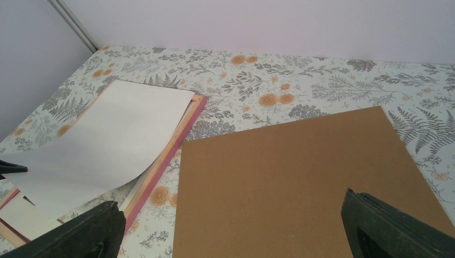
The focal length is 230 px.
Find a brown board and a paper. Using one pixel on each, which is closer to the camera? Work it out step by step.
Brown board: at (268, 177), depth ≈ 41.1 cm
Paper: at (109, 147), depth ≈ 55.2 cm
Depths: 41.1 < 55.2
Answer: brown board
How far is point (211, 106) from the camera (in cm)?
55.4
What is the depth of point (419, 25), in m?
0.43
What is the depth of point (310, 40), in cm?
53.8
